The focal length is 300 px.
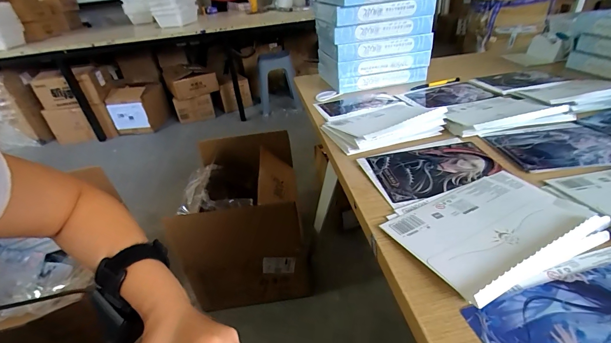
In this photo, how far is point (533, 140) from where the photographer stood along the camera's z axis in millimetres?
501

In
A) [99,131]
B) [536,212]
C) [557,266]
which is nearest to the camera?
[557,266]

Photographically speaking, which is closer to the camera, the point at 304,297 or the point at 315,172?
the point at 304,297

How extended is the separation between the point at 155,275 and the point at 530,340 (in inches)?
12.85

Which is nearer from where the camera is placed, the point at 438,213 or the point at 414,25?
the point at 438,213

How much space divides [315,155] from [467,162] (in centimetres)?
115.9

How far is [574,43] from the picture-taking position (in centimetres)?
80.2

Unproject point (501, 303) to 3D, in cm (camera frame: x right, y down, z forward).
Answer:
(16.7, 11.2, 25.8)

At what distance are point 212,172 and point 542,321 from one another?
1020 millimetres

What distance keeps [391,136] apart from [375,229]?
20.9 cm

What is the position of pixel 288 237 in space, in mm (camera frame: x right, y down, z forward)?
(-52, 207, 949)

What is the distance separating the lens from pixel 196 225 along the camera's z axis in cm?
97.0

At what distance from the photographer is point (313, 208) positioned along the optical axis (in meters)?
1.695

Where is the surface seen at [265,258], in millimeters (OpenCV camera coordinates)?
(-130, 285, 989)

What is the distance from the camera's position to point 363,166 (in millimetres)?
456

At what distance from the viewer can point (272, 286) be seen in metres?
1.050

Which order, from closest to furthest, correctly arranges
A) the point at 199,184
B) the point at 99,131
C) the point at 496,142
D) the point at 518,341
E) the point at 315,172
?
the point at 518,341
the point at 496,142
the point at 199,184
the point at 315,172
the point at 99,131

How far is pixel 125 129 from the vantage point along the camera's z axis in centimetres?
248.6

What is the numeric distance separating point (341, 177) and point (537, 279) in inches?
10.25

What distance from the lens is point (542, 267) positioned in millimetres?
278

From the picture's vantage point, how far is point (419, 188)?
39.7 centimetres

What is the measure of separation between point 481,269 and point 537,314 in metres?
0.049

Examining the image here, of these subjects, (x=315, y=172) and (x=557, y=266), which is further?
(x=315, y=172)
